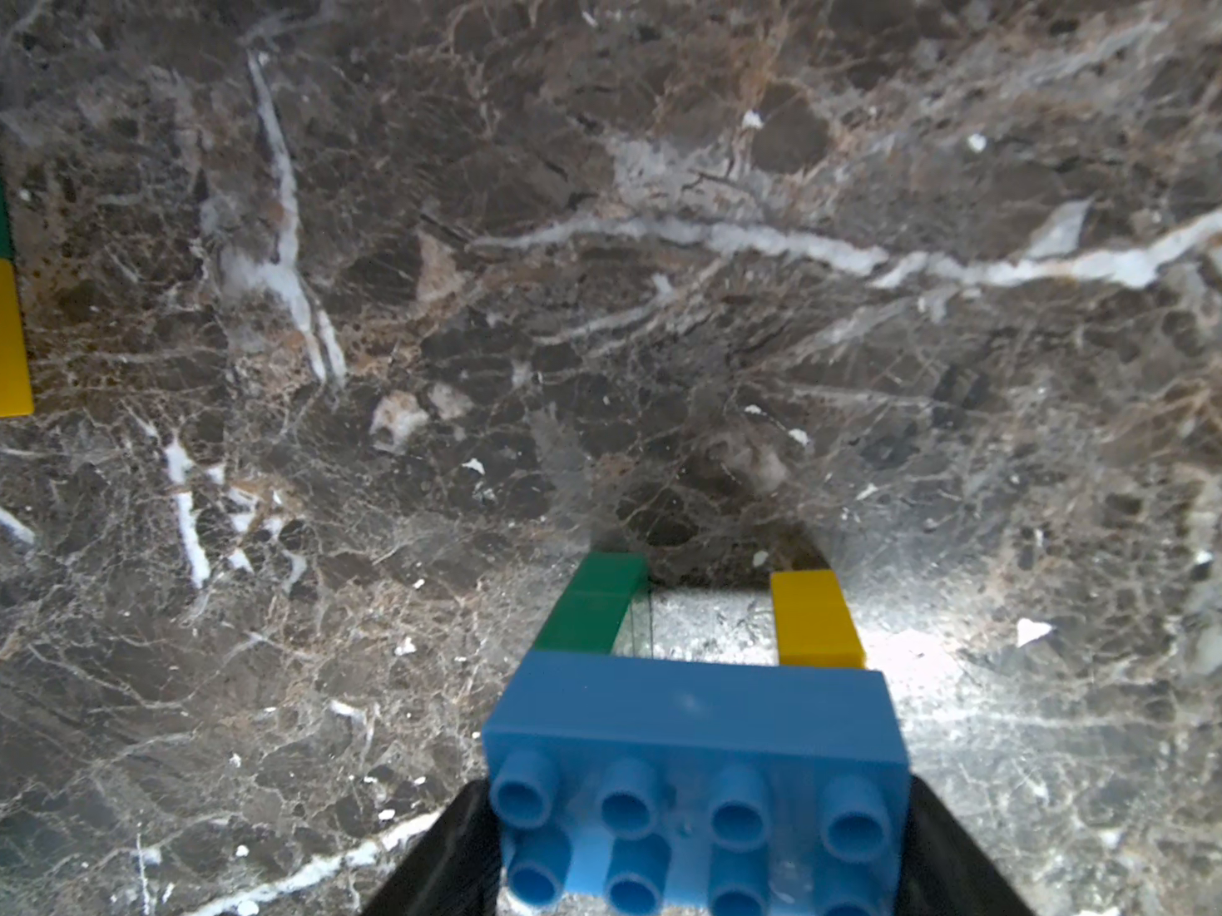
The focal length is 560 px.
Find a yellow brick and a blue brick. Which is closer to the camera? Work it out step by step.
Yellow brick: pixel (819, 639), depth ≈ 10.8 cm
Blue brick: pixel (708, 784), depth ≈ 8.1 cm
Comparison: 8.1 < 10.8
Answer: blue brick
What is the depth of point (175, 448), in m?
0.152
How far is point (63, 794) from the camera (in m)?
0.182
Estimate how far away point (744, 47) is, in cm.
11.7
